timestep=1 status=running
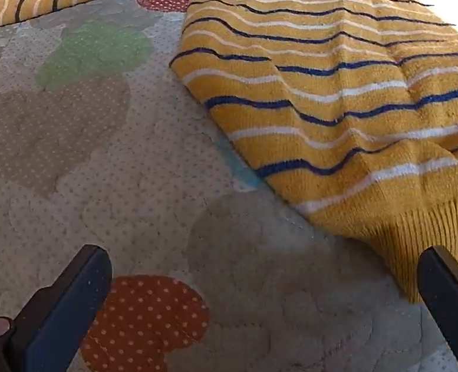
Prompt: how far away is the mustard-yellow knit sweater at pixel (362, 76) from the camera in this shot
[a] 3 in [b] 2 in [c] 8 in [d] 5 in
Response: [c]

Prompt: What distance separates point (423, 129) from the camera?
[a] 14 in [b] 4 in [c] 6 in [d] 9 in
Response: [c]

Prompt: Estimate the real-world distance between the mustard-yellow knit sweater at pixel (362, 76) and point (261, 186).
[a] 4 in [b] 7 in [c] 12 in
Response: [a]

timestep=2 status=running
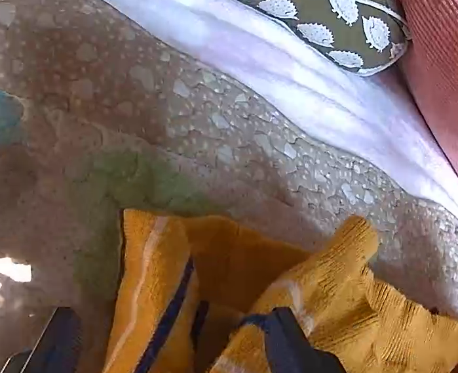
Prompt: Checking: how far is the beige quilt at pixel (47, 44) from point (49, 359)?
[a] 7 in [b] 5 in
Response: [a]

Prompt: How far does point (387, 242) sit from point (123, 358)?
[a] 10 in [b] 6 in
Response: [a]

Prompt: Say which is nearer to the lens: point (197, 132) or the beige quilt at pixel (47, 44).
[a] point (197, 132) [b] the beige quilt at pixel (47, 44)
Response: [b]

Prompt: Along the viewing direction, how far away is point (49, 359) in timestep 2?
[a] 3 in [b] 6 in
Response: [a]

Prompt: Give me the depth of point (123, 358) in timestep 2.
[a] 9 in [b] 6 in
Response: [b]

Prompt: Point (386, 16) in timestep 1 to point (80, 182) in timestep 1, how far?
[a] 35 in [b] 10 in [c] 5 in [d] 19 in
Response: [b]

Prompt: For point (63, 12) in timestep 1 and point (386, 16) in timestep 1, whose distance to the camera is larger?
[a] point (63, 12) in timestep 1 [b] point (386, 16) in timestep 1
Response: [a]

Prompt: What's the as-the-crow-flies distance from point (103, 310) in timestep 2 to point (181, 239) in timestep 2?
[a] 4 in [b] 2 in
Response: [b]

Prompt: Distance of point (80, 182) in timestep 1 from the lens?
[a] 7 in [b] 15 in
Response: [a]

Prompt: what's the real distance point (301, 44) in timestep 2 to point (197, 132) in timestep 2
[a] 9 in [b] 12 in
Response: [a]

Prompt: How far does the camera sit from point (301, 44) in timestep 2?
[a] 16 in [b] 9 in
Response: [a]

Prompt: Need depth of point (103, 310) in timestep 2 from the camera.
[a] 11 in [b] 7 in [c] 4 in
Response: [b]

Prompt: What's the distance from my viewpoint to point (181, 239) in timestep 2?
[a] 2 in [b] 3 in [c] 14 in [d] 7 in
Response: [d]

